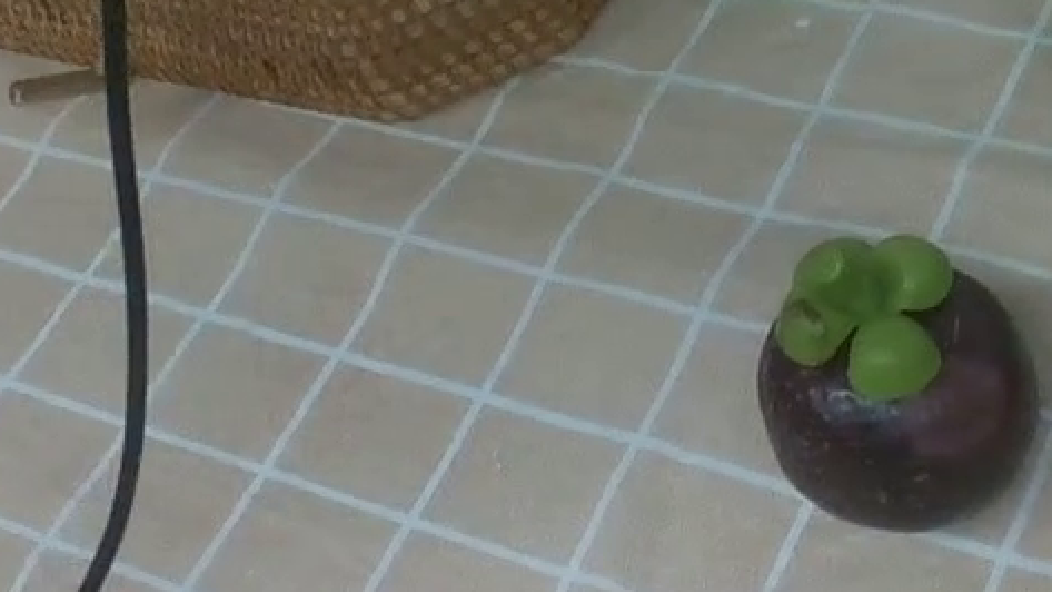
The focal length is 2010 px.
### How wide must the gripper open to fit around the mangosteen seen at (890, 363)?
Roughly 6 centimetres

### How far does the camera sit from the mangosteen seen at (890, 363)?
Roughly 44 centimetres

